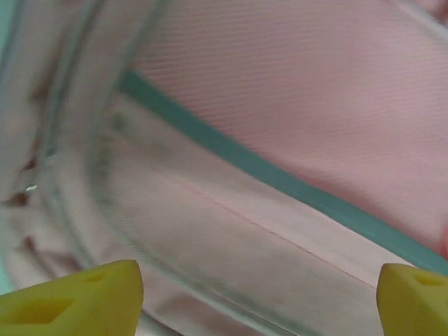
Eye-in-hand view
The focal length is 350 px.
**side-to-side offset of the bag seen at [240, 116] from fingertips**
Left: 0.8 cm.

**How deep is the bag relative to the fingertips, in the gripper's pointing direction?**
6.8 cm.

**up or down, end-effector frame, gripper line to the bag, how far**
Up: 2.2 cm.

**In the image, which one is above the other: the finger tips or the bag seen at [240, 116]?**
The bag seen at [240, 116].

